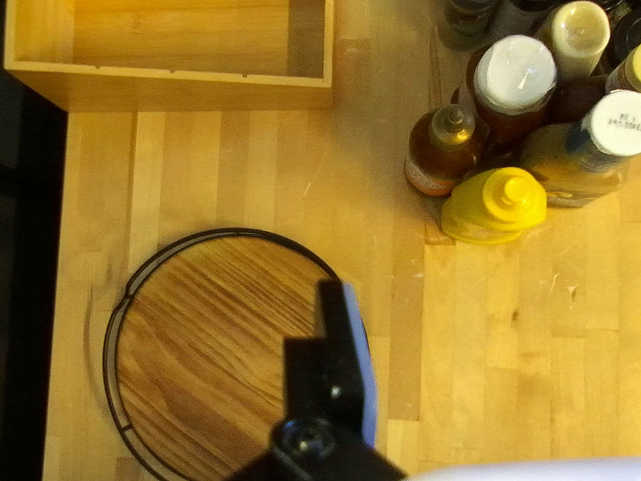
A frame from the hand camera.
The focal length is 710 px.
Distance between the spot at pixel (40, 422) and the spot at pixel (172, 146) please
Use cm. approximately 43.2cm
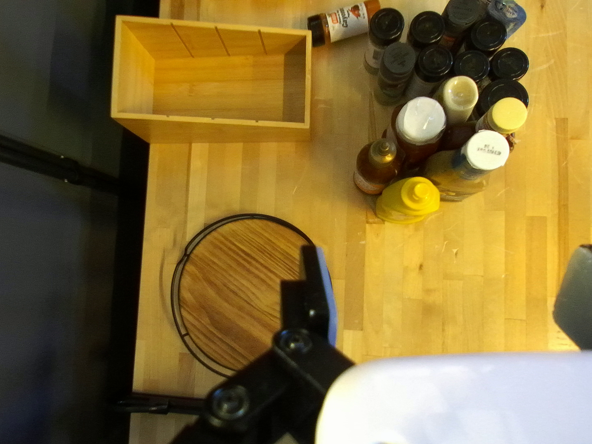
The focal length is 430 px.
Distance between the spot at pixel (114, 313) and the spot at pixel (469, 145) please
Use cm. approximately 74.9cm
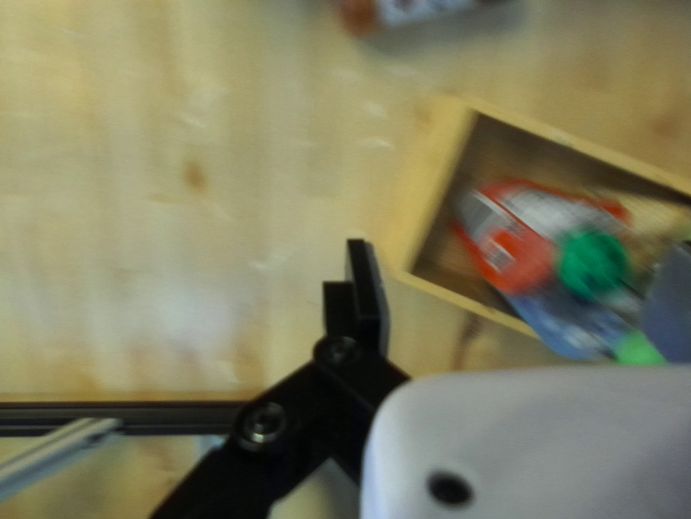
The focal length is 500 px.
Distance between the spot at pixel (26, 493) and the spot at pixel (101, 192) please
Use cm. approximately 30.3cm
